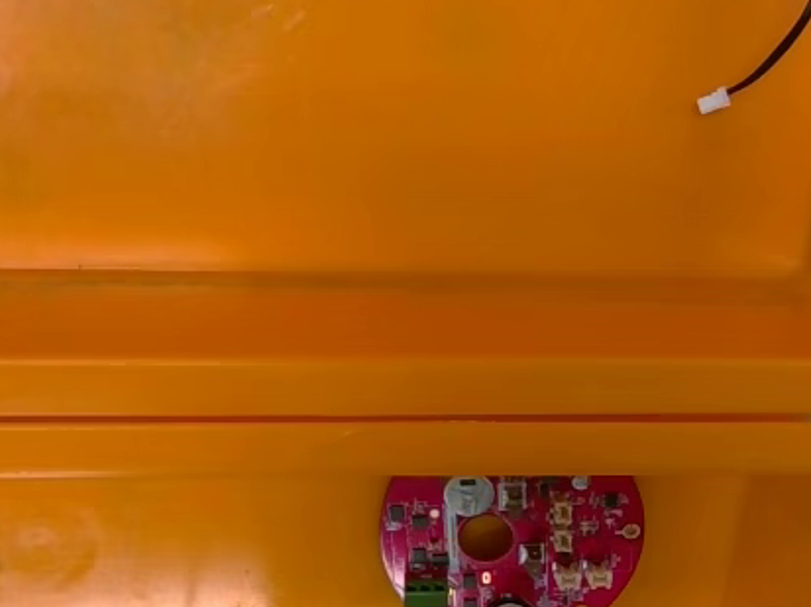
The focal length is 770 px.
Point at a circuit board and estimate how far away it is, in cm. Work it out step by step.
Position in the image: (446, 552)
Edge pixels: (386, 562), (637, 560)
Apparent size = √((637 − 386)² + (562 − 560)²) = 251 px
True size ≈ 8.9 cm
Depth = focal length × true size ÷ apparent size = 770 × 8.9 ÷ 251 = 27.3 cm
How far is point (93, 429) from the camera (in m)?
0.184
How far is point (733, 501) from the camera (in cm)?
28.1
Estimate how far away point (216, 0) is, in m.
0.213
